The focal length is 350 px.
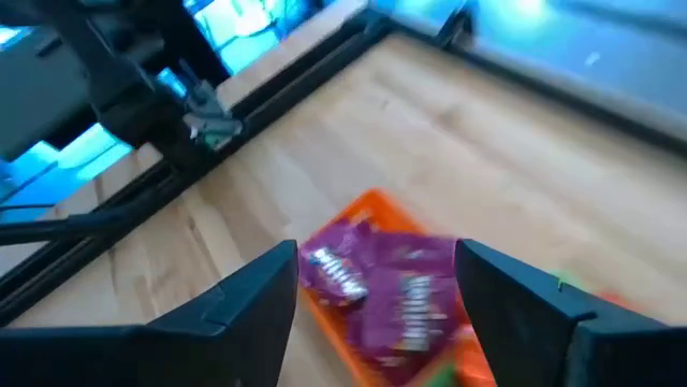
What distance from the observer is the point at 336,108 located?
0.493m

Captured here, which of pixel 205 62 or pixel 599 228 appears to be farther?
pixel 205 62

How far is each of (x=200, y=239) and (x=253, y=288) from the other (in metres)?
0.409

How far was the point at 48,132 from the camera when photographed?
64.9cm

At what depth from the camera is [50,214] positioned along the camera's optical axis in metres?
0.575

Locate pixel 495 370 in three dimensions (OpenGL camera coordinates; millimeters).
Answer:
(35, -42, -84)

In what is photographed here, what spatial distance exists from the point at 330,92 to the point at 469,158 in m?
0.239

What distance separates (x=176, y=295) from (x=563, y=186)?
43.0 cm

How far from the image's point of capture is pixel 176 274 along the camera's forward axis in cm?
42.3

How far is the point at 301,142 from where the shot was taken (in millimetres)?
478

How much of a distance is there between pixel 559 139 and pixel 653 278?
15.1cm

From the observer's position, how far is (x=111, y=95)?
0.392 meters

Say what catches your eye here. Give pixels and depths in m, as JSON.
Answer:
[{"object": "orange bucket", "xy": [369, 202], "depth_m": 0.328}]

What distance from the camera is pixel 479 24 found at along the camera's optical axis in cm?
48.8

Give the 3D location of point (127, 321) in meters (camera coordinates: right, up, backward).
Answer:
(-0.265, -0.149, -0.408)

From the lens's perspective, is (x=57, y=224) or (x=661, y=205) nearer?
(x=661, y=205)

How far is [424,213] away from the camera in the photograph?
0.359 meters

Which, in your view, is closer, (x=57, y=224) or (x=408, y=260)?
(x=408, y=260)
